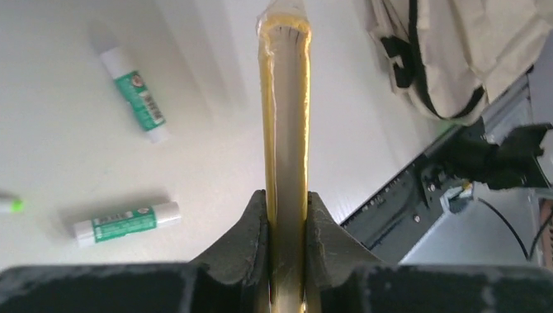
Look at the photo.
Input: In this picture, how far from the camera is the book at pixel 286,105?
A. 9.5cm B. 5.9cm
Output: A
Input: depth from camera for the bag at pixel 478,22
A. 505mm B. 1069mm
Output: A
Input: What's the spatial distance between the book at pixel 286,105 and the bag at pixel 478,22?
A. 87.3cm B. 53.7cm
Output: B
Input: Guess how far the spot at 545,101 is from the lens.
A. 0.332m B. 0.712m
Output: B
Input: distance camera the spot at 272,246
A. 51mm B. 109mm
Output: B
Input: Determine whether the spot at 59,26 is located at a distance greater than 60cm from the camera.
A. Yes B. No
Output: B
